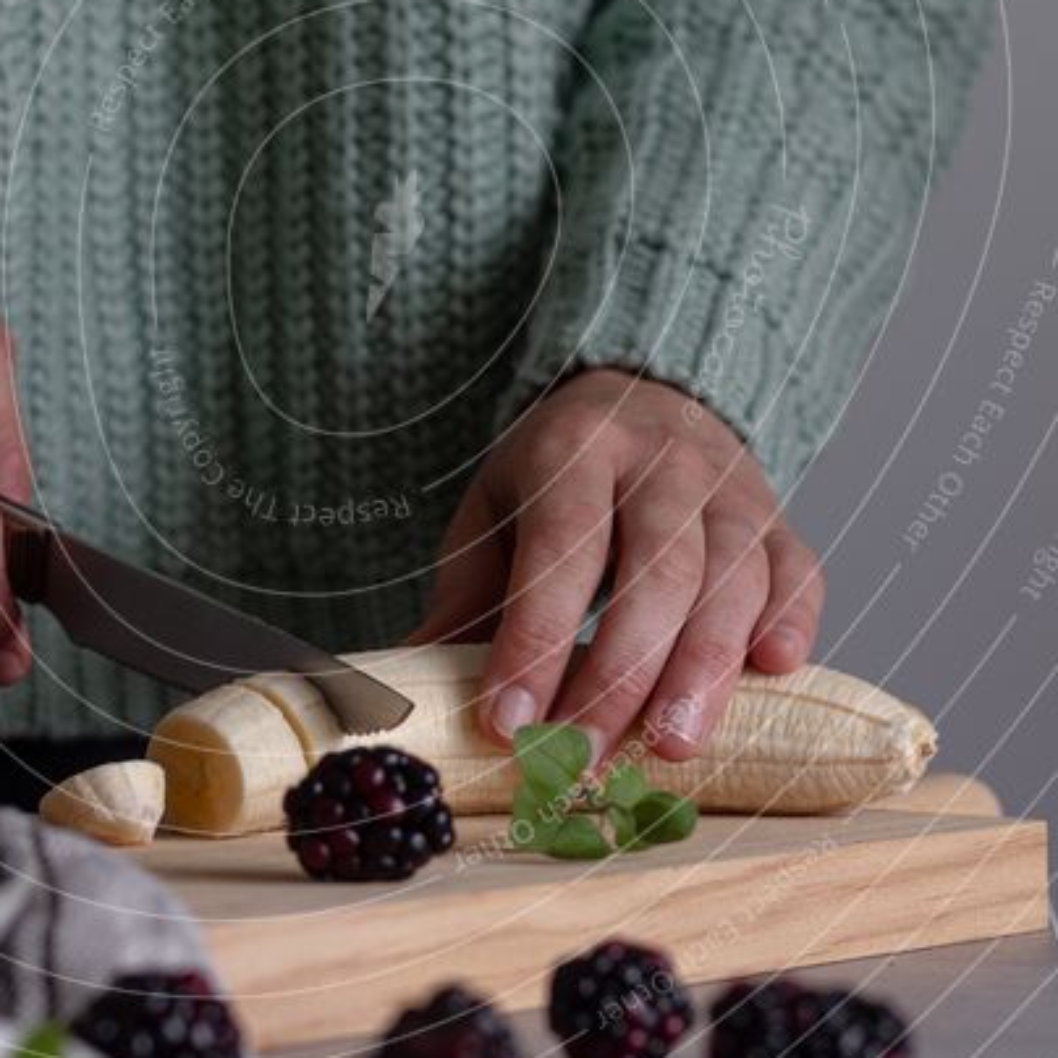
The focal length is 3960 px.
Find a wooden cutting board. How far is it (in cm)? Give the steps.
Location: (569, 910)
Opposite edges: (208, 941), (1040, 862)
Apparent size = sqrt((1040 - 208)^2 + (941 - 862)^2) = 836 px
Physical size ≈ 15.1 cm
Depth = focal length * physical size / apparent size = 3960 * 15.1 / 836 = 71.5 cm
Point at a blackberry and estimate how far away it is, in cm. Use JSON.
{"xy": [805, 1054], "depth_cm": 62.4}
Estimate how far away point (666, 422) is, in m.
0.861
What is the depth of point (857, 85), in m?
0.950
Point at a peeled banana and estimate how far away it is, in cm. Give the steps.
Location: (441, 684)
Opposite edges: (150, 747), (936, 739)
Apparent size = sqrt((936 - 150)^2 + (747 - 739)^2) = 786 px
Physical size ≈ 15.6 cm
Depth = focal length * physical size / apparent size = 3960 * 15.6 / 786 = 78.6 cm
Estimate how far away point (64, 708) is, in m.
0.960
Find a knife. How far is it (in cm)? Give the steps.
Location: (176, 621)
Opposite edges: (9, 553), (407, 716)
Apparent size = sqrt((407 - 9)^2 + (716 - 553)^2) = 430 px
Physical size ≈ 8.8 cm
Depth = focal length * physical size / apparent size = 3960 * 8.8 / 430 = 81.0 cm
